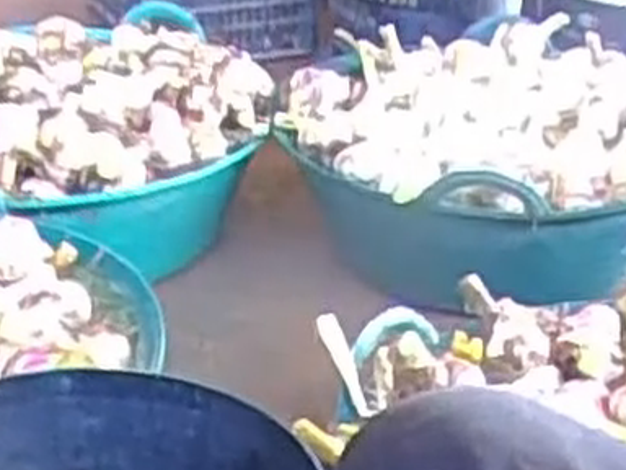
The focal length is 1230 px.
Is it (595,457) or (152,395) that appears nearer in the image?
(595,457)

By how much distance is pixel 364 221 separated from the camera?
1.323 meters

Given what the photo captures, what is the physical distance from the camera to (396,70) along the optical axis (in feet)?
5.125

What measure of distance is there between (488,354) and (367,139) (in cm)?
46.2

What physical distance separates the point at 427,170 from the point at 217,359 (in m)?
0.319

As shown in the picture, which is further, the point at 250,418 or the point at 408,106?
the point at 408,106

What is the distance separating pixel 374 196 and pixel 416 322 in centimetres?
27.7

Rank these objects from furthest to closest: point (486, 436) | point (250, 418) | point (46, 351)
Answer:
point (46, 351) → point (250, 418) → point (486, 436)

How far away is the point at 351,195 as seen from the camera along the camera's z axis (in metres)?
1.280

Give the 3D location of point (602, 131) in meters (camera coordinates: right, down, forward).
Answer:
(0.352, -0.126, 1.476)

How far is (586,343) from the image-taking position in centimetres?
102.2

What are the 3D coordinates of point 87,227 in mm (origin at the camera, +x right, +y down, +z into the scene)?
(-245, -7, 1367)

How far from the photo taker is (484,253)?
1.352 metres

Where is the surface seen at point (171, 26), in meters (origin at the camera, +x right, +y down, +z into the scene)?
(-0.187, -0.277, 1.676)

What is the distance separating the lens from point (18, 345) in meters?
1.037

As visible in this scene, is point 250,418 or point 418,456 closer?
point 418,456

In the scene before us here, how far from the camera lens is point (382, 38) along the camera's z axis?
165.8 centimetres

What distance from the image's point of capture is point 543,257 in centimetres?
137.5

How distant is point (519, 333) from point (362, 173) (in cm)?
40.7

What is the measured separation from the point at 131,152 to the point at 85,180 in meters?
0.099

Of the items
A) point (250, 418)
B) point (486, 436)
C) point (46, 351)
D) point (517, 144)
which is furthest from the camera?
point (517, 144)

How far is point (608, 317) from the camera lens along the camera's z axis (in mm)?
1058

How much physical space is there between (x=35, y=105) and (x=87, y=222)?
0.693ft
